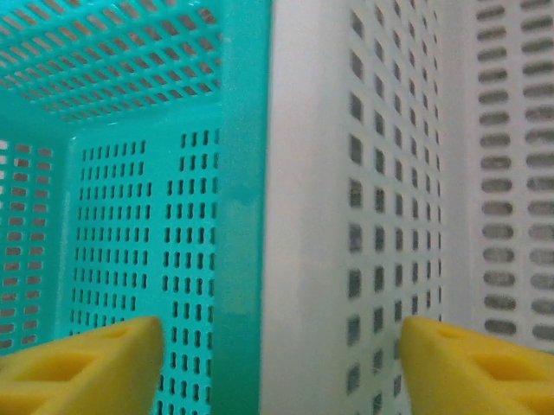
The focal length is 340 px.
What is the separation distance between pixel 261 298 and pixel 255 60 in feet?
0.172

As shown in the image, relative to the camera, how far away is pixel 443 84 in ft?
0.476

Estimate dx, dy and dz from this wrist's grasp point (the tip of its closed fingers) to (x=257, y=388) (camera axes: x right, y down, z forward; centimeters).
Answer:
(-0.5, 0.2, -2.6)

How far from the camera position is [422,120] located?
0.391 ft

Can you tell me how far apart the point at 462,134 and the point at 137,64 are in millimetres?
165

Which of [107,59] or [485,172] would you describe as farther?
[107,59]

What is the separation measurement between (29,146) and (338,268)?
26.7 cm

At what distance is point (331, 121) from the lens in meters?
0.069

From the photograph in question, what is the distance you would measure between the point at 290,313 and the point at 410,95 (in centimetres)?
8.1

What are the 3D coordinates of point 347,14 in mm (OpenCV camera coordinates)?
(15, -42, 74)

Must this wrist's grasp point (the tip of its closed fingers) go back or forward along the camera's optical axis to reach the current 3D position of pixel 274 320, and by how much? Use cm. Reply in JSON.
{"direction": "back", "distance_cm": 2.6}

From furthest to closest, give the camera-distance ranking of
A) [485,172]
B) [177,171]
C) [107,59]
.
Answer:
[177,171] → [107,59] → [485,172]

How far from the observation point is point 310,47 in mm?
71

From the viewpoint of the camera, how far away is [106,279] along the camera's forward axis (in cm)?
23.6

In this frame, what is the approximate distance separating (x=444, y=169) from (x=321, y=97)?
0.313 feet

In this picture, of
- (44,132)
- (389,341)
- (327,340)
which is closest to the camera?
(327,340)

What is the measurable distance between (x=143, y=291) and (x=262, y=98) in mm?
186

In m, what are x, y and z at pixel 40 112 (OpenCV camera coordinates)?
(-0.169, -0.065, 0.236)

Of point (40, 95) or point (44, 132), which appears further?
point (44, 132)

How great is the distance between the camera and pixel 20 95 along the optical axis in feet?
0.723

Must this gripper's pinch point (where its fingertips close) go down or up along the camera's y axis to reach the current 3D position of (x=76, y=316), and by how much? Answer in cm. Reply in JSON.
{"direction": "down", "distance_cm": 4.7}

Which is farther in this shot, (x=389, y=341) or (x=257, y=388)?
(x=389, y=341)

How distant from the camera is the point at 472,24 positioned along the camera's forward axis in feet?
0.488

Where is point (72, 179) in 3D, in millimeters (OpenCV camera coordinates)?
(-162, -20, 261)

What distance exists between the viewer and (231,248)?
0.074 m

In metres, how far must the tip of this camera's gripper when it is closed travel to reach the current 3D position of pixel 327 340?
0.031

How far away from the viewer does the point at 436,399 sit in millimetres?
73
